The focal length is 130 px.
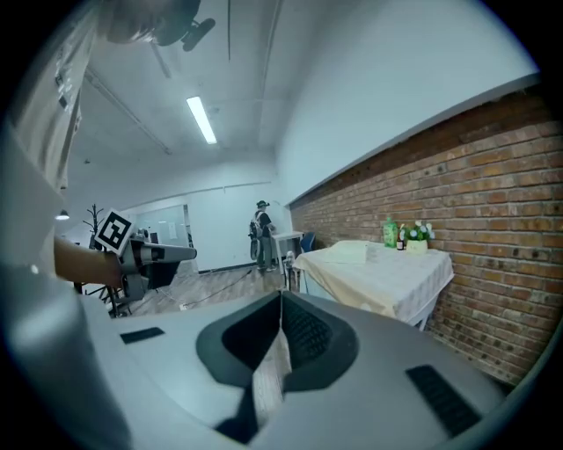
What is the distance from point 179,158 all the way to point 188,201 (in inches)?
54.57

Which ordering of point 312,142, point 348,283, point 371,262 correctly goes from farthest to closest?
point 312,142
point 371,262
point 348,283

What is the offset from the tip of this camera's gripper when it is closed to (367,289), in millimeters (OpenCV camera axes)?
(321, 185, 317)

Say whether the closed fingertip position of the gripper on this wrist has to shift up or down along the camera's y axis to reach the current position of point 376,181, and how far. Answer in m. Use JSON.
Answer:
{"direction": "up", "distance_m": 0.408}

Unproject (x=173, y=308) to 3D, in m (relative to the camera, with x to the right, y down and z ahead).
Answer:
(-1.719, 1.288, 1.542)

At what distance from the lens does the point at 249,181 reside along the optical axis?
135.03 inches

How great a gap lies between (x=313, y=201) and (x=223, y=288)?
7.398 ft

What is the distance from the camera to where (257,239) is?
2.94m

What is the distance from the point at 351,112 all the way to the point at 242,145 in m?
3.31

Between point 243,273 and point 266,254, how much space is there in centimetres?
75.8

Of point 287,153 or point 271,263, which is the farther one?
point 271,263

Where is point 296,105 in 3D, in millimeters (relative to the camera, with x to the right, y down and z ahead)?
(202, -1930, 1684)

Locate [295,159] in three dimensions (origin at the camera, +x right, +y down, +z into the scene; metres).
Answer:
(0.205, -1.158, 2.165)

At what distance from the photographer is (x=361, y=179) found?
105.2cm

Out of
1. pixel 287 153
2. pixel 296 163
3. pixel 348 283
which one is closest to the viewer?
pixel 348 283

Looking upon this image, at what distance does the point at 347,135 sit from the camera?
0.94 m

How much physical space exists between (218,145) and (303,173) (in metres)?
2.73

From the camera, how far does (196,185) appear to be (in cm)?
317.2

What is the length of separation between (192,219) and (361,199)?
3760mm

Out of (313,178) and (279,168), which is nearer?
(313,178)

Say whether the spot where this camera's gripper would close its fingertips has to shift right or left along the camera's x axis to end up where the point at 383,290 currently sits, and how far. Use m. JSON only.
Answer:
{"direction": "right", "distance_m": 0.362}

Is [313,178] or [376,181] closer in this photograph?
[376,181]

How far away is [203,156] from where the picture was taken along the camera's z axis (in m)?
3.19

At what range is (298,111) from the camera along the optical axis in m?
1.66

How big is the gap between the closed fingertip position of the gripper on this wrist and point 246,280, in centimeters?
275.1

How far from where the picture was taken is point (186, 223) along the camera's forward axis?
125.03 inches

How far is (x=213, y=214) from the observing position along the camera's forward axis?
326.8 cm
